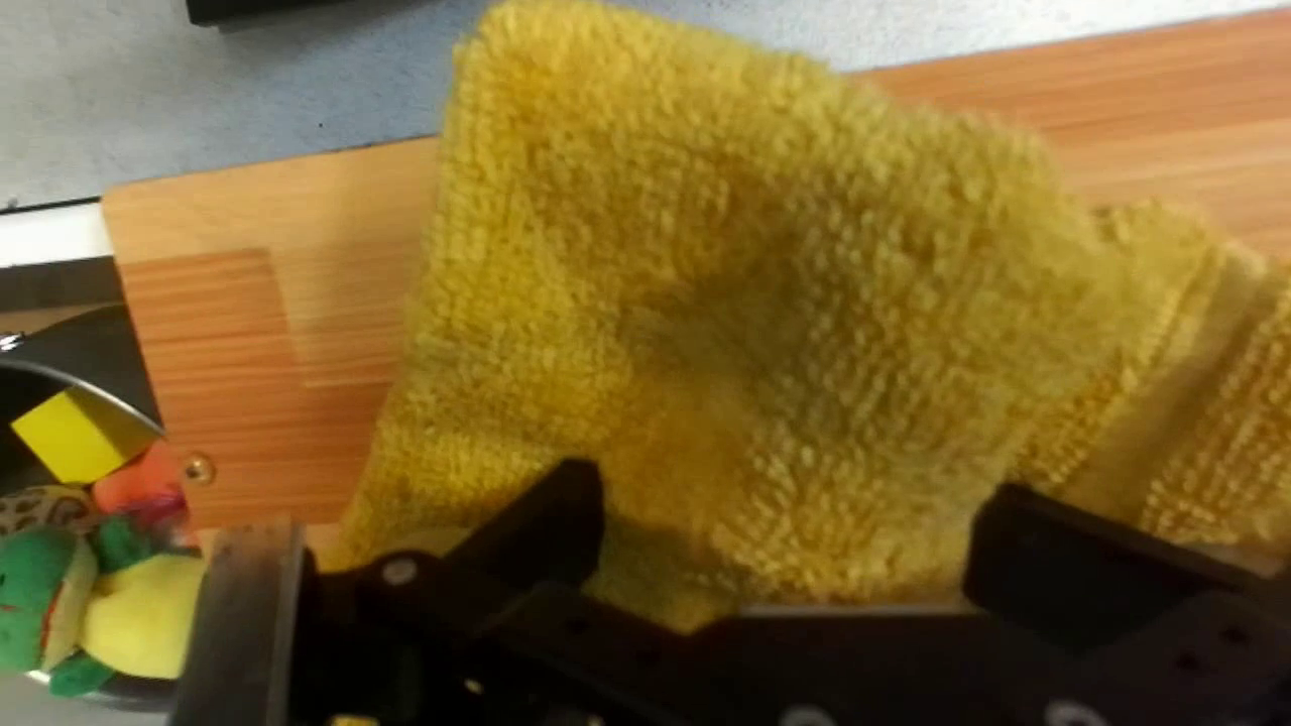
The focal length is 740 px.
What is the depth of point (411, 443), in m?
0.129
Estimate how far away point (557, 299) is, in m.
0.122
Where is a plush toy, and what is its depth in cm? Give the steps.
Location: (147, 616)
Opposite edges: (102, 523), (102, 685)
Size in pixels = 685 - 523 = 162 px
Actual size ≈ 4.9 cm
Distance = focal length * actual size / size in pixels = 740 * 4.9 / 162 = 22.4 cm
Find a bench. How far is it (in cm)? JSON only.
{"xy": [231, 374], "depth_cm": 15.8}
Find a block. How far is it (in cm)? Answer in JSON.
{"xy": [76, 436], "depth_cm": 24.6}
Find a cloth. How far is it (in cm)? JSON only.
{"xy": [706, 333], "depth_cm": 12.1}
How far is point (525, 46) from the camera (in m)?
0.110
